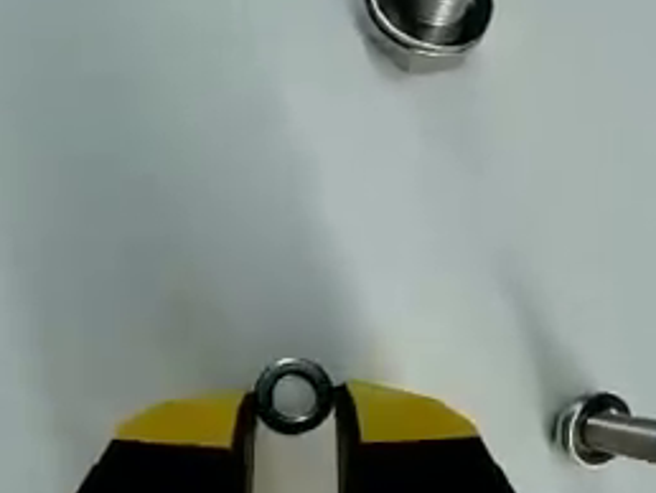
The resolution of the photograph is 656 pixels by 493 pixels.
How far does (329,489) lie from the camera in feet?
0.415

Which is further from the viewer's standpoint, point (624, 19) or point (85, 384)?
point (624, 19)

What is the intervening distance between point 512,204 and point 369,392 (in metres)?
0.071

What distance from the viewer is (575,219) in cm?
14.2

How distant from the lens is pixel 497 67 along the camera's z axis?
0.150 m

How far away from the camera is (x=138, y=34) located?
0.482 ft

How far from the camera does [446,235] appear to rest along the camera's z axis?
0.458 feet

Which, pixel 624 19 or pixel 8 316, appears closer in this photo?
pixel 8 316

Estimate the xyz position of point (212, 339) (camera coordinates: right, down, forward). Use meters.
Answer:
(-0.028, 0.024, 0.132)

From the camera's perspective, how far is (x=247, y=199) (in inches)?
5.47

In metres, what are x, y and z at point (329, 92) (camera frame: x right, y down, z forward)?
(0.001, -0.043, 0.146)

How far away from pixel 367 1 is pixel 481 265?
0.256 ft

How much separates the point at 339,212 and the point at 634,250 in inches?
3.49

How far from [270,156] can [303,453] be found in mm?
78

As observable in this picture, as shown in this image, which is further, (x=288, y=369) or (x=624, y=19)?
(x=624, y=19)

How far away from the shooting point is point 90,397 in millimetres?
127

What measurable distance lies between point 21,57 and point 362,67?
4.29 inches

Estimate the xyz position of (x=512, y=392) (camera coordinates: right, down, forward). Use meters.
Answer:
(0.048, 0.040, 0.133)

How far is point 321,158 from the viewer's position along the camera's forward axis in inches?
5.59

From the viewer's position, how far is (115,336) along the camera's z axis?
0.429 ft

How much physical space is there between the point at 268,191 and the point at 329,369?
0.160ft
